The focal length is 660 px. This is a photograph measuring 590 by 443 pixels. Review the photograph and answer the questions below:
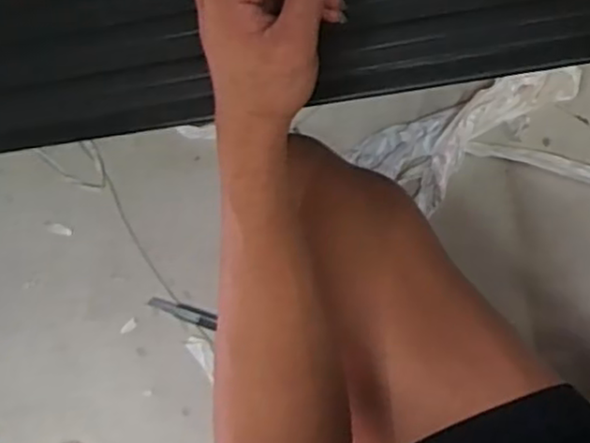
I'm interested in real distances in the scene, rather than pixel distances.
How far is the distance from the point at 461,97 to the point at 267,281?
45.7 centimetres

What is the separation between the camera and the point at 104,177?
0.975 metres

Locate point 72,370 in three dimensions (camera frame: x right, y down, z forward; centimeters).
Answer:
(-29.0, 20.0, 99.0)

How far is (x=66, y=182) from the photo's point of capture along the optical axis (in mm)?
990

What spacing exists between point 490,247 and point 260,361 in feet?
1.475

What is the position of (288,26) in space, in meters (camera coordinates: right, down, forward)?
(-0.002, -0.114, 0.388)

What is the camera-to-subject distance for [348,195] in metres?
0.550

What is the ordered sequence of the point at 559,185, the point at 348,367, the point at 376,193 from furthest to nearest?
the point at 559,185
the point at 376,193
the point at 348,367

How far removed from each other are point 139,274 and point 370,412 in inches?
22.07

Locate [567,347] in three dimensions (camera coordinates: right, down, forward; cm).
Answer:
(33.4, 15.6, 77.5)

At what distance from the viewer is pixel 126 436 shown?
1.005 metres

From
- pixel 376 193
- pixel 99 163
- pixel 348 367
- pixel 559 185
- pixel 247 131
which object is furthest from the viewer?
pixel 99 163

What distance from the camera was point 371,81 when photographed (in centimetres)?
45.3

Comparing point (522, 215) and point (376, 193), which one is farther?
point (522, 215)

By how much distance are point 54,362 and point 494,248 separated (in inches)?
24.31

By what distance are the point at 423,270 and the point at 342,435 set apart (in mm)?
150

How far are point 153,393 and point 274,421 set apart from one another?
0.599 m

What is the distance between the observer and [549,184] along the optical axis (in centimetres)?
76.5

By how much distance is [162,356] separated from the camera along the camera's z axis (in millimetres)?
978

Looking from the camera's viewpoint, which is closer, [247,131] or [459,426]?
[247,131]

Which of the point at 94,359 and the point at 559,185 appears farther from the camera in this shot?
the point at 94,359

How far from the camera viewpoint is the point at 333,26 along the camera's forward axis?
0.443m

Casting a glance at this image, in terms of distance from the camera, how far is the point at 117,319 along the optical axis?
3.175 feet
